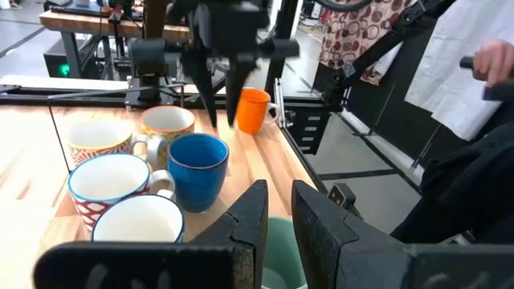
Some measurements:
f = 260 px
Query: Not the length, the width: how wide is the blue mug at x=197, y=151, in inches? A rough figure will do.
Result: 3 inches.
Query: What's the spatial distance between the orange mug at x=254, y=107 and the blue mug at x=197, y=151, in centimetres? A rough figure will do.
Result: 28 centimetres.
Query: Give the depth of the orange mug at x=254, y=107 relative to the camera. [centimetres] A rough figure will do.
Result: 65 centimetres.
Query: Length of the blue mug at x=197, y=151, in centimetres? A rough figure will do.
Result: 12 centimetres.
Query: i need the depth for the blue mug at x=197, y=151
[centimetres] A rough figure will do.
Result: 41 centimetres.
